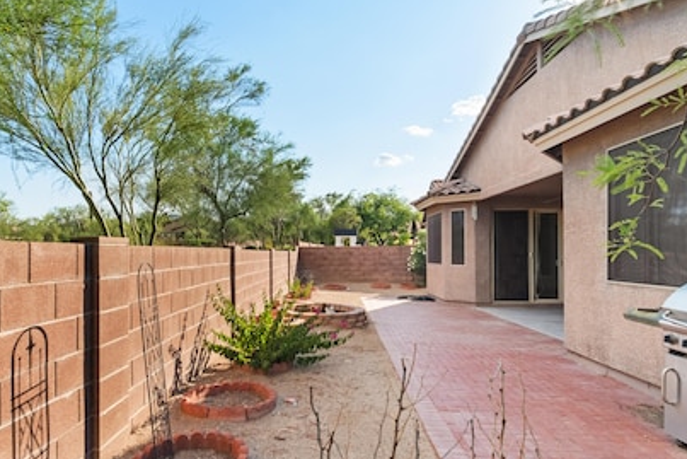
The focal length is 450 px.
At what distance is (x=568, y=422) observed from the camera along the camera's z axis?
436cm

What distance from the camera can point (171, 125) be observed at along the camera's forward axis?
11.3m

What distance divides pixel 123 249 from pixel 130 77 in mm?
8117

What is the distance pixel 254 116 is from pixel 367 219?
28.3m

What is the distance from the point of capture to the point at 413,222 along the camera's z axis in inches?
1537

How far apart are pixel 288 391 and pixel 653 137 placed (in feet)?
16.5

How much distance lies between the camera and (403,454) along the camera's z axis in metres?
3.63

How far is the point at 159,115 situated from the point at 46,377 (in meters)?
9.38

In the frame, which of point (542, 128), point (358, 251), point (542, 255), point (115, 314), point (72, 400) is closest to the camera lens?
point (72, 400)

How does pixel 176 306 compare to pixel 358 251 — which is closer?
pixel 176 306

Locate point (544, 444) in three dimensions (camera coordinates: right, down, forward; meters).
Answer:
(1.72, 1.86, 3.87)

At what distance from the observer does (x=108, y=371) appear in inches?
135

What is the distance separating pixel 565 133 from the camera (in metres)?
6.54

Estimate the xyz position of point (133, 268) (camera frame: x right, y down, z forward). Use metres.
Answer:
(-1.97, 0.37, 4.02)

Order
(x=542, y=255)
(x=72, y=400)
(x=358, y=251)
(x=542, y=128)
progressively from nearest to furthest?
(x=72, y=400)
(x=542, y=128)
(x=542, y=255)
(x=358, y=251)

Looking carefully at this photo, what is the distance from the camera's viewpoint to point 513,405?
4.92 metres

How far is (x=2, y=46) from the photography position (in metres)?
5.94

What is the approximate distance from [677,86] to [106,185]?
40.9ft

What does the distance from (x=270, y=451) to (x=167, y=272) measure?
232 centimetres

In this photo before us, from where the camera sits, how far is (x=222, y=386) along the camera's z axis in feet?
16.6

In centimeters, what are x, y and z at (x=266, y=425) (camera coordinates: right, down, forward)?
(-76, 192, 418)

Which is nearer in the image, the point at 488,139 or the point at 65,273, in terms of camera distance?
the point at 65,273
